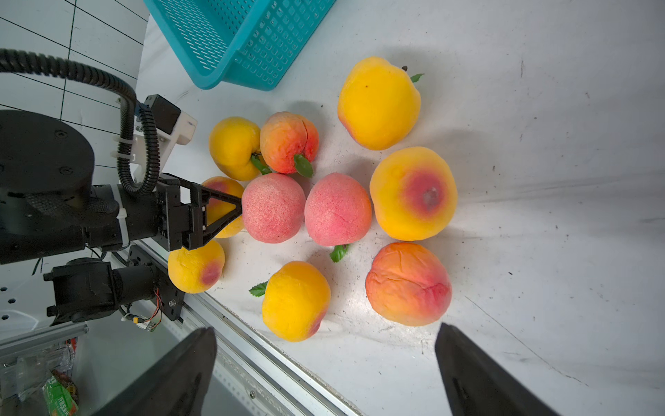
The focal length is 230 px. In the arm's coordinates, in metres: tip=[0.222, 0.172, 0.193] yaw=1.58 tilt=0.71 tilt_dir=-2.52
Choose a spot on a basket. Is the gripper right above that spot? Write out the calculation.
Basket: pixel (251, 47)
Where the gripper would land: (385, 286)
Error right in the picture ≈ -0.132 m
Error up in the picture ≈ 0.228 m
Picture right, in the arm's axes = (cos(yaw), sin(yaw)) = (cos(1.58), sin(1.58)) = (-0.009, 1.000)
Picture up, in the arm's axes = (-sin(yaw), cos(yaw)) = (-1.000, -0.009)
Move = error right × picture right + error up × picture up = -0.132 × (-0.009, 1.000) + 0.228 × (-1.000, -0.009) = (-0.227, -0.134) m
New position = tip + move = (0.222, 0.172) + (-0.227, -0.134) = (-0.005, 0.038) m
Length of the move = √((-0.227)² + (-0.134)²) = 0.264 m
Lined up (within 0.02 m)? 0.264 ≥ 0.02, so no
